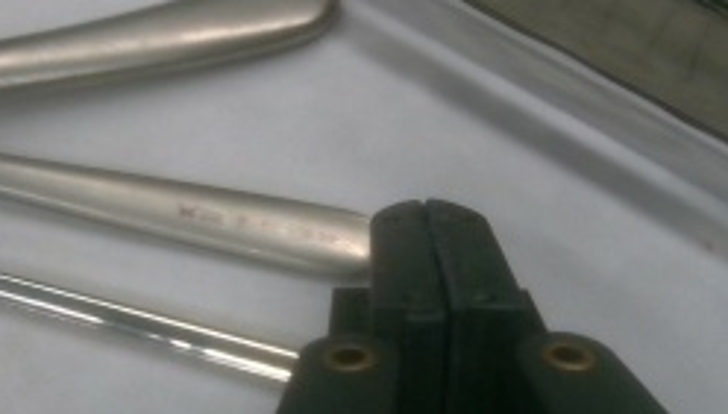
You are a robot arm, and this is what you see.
The spot at 262,333 lies at roughly 0.115 meters from the camera.
The distance of the thin metal rod at 24,295 from the fork at 113,201 is about 0.023 meters.
A string stretched from the spot at 612,330 to the spot at 386,312 would measure 0.062 meters.
Measured from the camera, the farther of the spot at 612,330 and the spot at 441,39 is the spot at 441,39.
